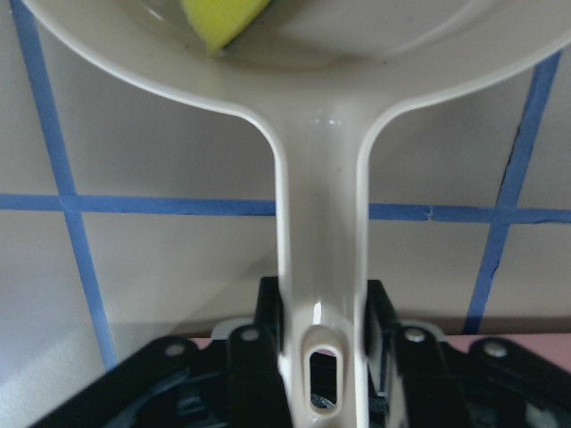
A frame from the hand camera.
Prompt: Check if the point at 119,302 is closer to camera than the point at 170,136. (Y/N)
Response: N

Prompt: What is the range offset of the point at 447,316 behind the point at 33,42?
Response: 0.054m behind.

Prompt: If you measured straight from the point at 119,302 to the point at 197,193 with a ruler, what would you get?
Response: Approximately 0.087m.

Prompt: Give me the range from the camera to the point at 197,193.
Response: I'd say 0.217m.

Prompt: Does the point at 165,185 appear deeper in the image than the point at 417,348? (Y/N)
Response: Y

